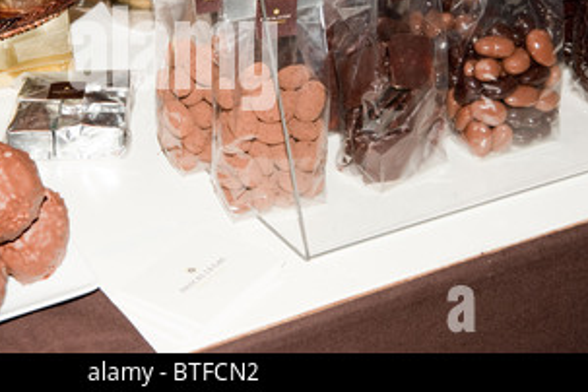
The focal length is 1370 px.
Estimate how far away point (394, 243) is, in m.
1.005
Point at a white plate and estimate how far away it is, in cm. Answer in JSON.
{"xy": [10, 307], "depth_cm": 93.9}
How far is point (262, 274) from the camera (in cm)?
98.5
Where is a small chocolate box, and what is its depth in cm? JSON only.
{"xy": [72, 115], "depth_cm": 110.3}
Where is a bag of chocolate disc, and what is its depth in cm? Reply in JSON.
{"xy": [392, 63], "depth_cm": 102.6}
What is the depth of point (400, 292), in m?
0.968
